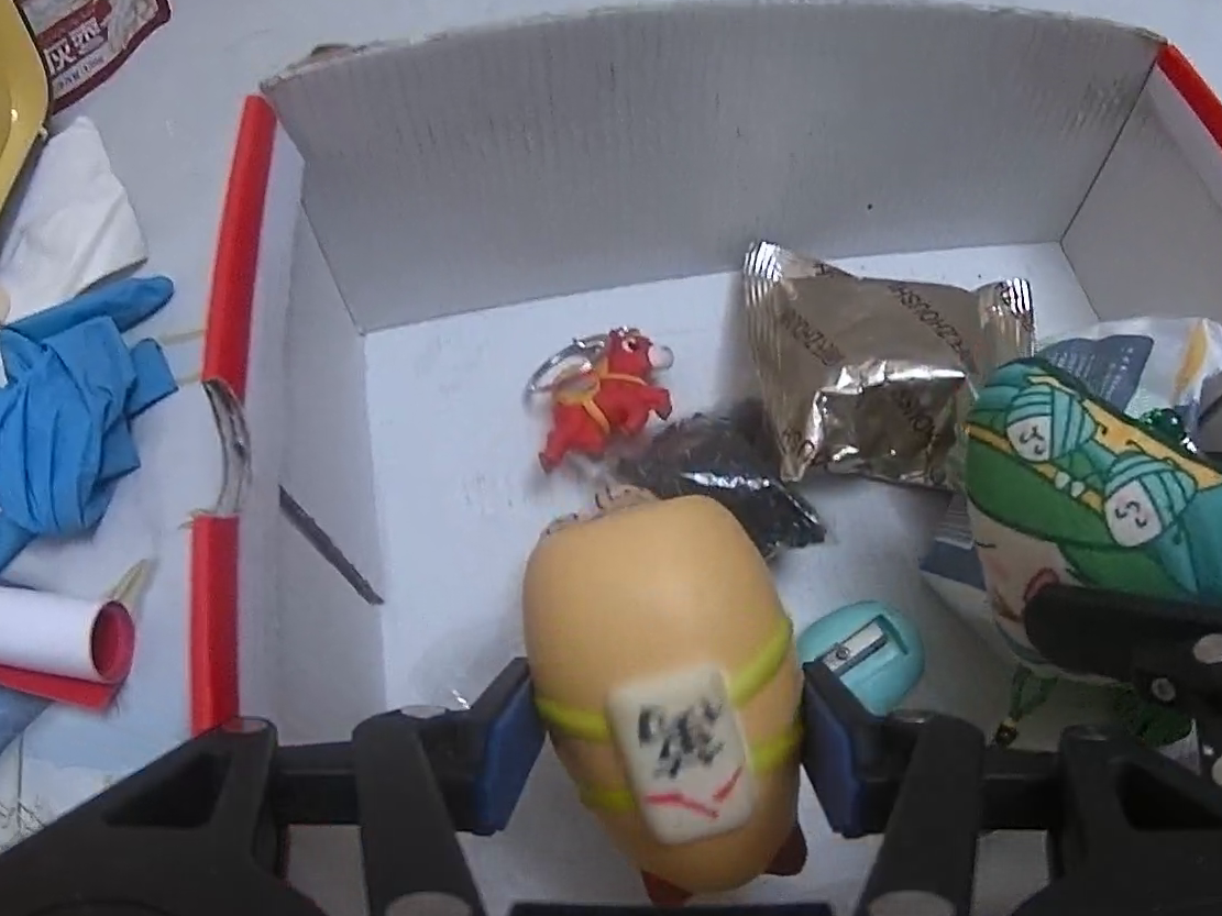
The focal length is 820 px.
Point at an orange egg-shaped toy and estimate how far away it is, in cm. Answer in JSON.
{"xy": [657, 622], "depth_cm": 12.4}
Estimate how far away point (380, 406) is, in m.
0.251
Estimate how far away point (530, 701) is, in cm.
13.1
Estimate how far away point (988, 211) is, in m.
0.274
